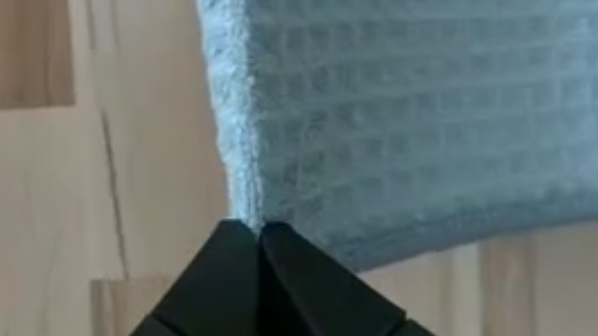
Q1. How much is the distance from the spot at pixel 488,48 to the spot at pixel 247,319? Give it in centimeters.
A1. 10.3 cm

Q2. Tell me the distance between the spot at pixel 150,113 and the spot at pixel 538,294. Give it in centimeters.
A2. 9.7 cm

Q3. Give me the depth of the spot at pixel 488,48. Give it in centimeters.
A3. 15.9 cm

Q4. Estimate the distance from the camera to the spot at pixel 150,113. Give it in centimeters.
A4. 16.0 cm

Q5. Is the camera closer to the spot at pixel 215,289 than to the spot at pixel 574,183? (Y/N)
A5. Y

